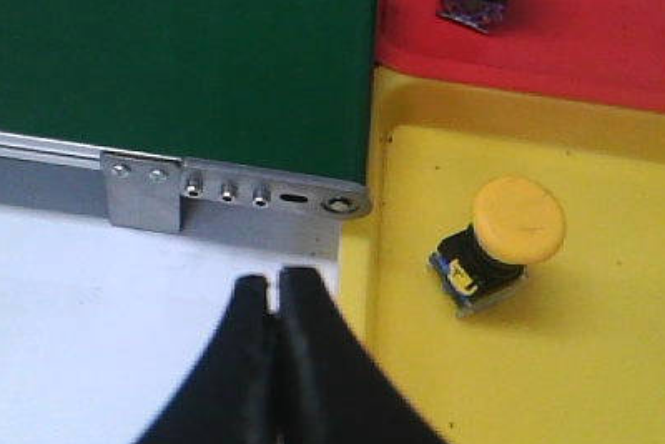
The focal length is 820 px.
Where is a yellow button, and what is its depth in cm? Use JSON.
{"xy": [517, 218], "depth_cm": 32.8}
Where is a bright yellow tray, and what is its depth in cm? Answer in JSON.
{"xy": [629, 393], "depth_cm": 36.9}
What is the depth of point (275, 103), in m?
0.354
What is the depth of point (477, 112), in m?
0.425
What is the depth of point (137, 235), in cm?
39.2
